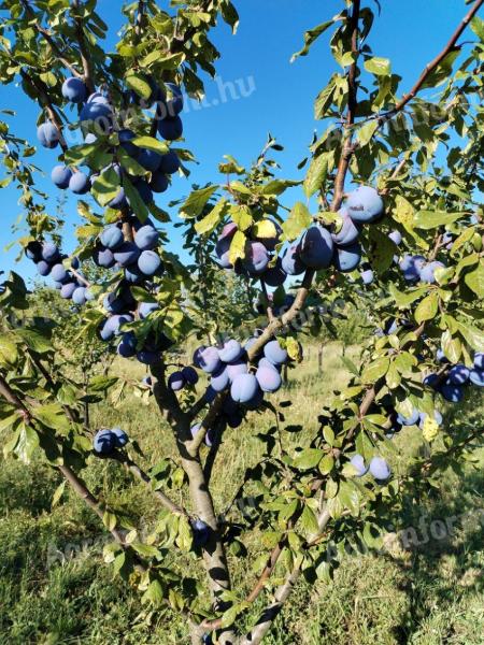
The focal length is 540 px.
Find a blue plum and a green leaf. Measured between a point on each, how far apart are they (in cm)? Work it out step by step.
Blue plum: at (316, 247), depth ≈ 59.2 cm
Green leaf: at (436, 218), depth ≈ 58.1 cm
Difference in the image plane ≈ 13.0 cm
Depth difference = 59.2 - 58.1 = 1.1 cm
Distance = √(difference in the image plane² + depth difference²) = √(13.0² + 1.1²) = 13.0 cm
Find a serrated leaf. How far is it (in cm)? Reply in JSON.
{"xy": [315, 174], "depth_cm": 57.9}
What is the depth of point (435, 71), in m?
0.545
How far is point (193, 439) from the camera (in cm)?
84.3
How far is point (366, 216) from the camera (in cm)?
57.4
